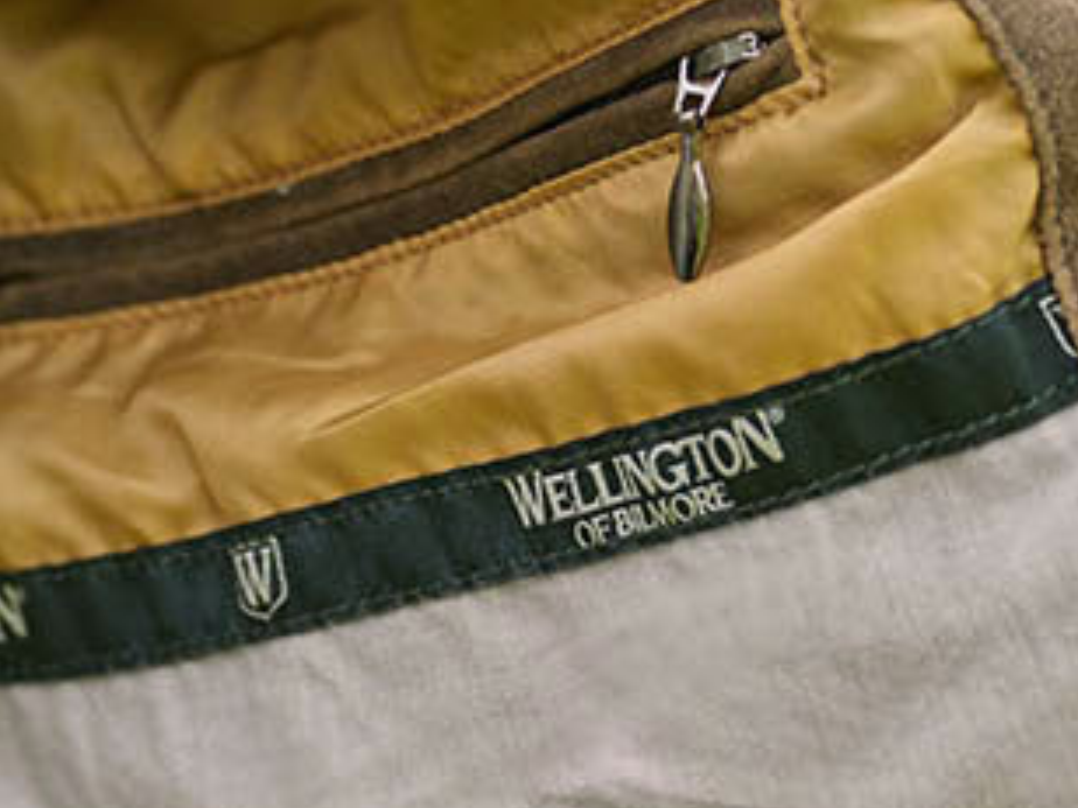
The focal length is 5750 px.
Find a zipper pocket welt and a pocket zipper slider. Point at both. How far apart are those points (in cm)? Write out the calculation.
Zipper pocket welt: pixel (404, 183), depth: about 67.3 cm
Pocket zipper slider: pixel (694, 145), depth: about 64.4 cm
Difference across the image: about 3.3 cm
Depth difference = 67.3 - 64.4 = 2.9 cm
Total distance = sqrt(difference across the image^2 + depth difference^2) = sqrt(3.3^2 + 2.9^2) = 4.4 cm
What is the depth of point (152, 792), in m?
0.69
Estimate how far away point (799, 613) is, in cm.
64.6
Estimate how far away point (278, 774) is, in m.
0.68
